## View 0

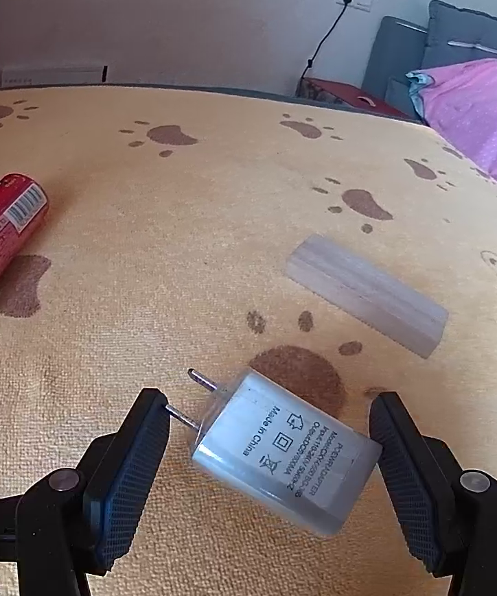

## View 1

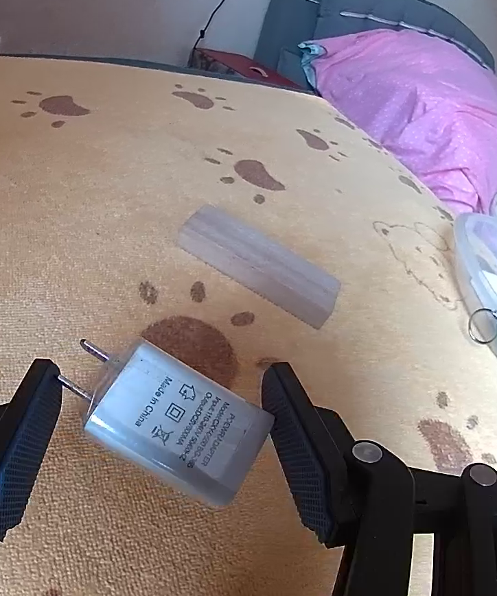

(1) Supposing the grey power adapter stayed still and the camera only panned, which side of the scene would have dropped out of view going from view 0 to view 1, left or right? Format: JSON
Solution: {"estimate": "left"}
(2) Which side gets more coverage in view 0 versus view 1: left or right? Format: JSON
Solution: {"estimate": "left"}
